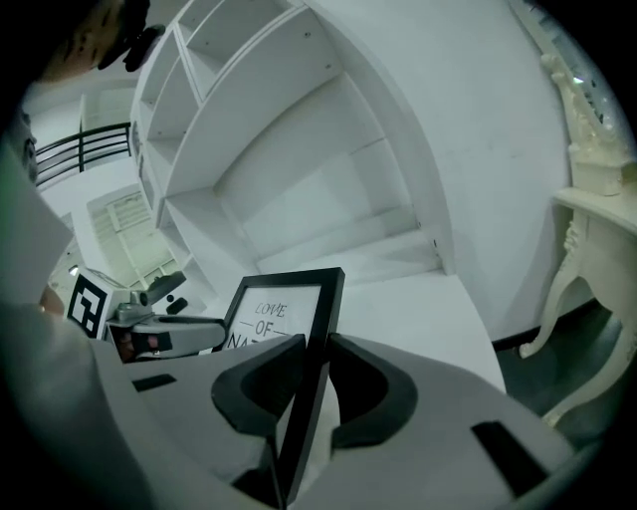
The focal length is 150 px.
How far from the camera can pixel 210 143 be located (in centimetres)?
32.1

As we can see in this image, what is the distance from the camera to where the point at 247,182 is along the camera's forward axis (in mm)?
535

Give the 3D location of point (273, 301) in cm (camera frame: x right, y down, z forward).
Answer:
(-4.4, 4.1, 14.0)

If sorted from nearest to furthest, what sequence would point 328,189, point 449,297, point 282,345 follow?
point 282,345, point 449,297, point 328,189

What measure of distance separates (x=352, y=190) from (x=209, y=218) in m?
0.583

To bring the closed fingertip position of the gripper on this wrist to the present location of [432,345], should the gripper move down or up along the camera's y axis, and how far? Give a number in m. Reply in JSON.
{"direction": "down", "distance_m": 0.042}

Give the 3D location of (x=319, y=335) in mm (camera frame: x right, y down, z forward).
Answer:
(1, 59, 109)

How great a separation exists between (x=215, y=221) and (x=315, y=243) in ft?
1.487

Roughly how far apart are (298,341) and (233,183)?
0.701m

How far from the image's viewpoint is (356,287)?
0.973 ft

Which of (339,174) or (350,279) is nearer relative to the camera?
(350,279)

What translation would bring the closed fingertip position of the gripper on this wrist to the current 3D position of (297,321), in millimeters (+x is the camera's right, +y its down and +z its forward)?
(-12, 0, 16)

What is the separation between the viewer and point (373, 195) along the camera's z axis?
40.5cm

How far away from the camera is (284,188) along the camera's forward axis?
0.499 m

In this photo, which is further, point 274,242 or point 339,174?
point 274,242

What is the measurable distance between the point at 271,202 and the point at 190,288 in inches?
33.32

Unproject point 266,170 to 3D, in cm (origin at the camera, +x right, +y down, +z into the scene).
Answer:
(-19.2, -32.4, 48.5)

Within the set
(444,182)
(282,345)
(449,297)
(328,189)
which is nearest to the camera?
(282,345)

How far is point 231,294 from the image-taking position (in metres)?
0.581

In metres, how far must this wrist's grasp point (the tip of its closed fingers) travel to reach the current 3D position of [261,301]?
0.066

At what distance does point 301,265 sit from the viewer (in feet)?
1.842

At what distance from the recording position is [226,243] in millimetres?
600

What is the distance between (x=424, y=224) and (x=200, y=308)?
43.53 inches

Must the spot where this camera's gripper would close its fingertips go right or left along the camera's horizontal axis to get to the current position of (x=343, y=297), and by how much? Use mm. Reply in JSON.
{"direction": "right", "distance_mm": 56}

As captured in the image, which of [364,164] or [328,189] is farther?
[328,189]

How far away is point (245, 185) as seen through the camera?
0.546 metres

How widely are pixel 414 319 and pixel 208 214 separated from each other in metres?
0.757
